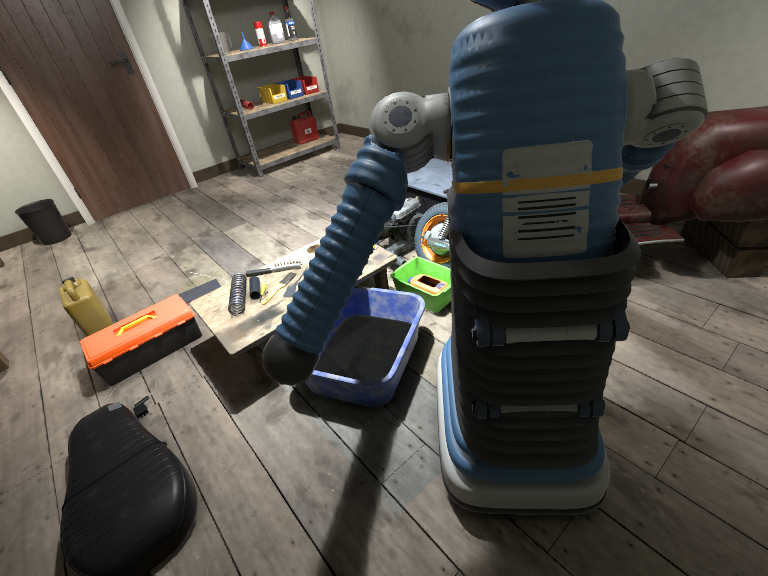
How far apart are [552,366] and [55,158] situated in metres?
3.61

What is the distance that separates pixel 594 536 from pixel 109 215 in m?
3.76

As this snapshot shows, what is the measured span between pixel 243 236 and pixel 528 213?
2.29m

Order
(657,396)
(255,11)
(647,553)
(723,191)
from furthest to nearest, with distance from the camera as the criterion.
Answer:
1. (255,11)
2. (723,191)
3. (657,396)
4. (647,553)

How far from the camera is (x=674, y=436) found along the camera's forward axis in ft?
3.89

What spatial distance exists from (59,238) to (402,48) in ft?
9.93

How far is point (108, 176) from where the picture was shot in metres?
3.13

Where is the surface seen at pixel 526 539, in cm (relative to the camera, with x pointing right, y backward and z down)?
(36.5, -101.6, 64.4)

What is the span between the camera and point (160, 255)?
2.57 m

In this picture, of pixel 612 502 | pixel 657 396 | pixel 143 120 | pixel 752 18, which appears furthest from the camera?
pixel 143 120

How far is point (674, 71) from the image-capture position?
704 millimetres

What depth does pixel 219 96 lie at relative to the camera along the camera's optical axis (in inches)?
138.39

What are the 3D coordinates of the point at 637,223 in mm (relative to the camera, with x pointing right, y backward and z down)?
(1120, -1752, -285)

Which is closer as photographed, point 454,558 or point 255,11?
point 454,558

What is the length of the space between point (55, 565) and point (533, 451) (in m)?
1.34

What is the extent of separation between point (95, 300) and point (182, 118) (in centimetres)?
215.6

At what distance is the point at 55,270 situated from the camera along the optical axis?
2589 millimetres

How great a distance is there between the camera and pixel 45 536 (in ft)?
3.88

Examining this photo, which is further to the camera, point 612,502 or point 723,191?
point 723,191

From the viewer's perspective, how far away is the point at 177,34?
3.15 m

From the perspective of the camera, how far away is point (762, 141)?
1442 millimetres

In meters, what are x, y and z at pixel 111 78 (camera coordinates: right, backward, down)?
(-2.001, -2.913, -1.539)
